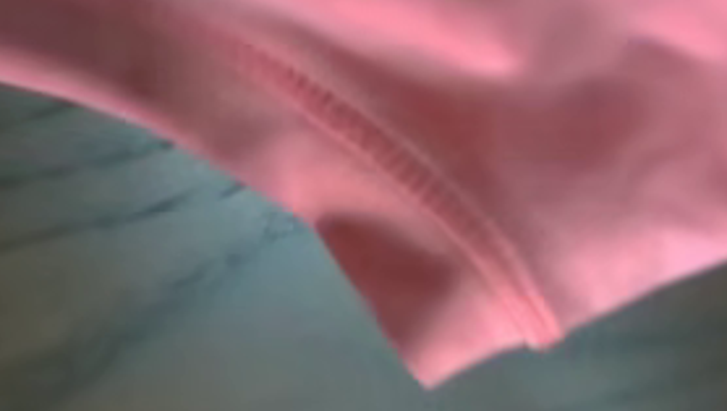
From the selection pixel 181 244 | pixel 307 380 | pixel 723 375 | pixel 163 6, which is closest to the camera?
pixel 163 6

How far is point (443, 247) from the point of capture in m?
0.141

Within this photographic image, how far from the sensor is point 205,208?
0.131 m

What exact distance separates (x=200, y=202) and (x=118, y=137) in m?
0.016

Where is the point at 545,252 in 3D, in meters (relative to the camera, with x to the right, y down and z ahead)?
(0.032, 0.008, 0.145)

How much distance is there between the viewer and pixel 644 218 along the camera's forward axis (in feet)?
0.472

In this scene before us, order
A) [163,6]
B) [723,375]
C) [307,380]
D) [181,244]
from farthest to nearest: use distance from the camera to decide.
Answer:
[723,375] > [307,380] > [181,244] > [163,6]

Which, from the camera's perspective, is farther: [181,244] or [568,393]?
[568,393]

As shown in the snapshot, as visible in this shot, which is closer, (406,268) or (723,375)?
(406,268)

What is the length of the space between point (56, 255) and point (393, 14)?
0.203ft

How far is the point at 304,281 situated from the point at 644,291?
66 millimetres

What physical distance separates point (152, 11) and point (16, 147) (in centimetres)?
2.7

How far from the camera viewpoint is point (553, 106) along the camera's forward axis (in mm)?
130

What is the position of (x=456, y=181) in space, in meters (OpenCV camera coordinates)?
(0.015, -0.004, 0.135)

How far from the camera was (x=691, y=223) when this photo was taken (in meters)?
0.146

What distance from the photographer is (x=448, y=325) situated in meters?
0.152

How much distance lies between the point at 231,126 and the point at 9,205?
0.033m

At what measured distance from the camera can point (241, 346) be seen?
15.0cm

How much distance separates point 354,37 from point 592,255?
6.0 centimetres

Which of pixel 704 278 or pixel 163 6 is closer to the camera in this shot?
pixel 163 6

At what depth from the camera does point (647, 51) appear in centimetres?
12.6

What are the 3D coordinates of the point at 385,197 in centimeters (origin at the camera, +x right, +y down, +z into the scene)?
(0.4, -0.1, 13.4)

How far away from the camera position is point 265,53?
0.117m
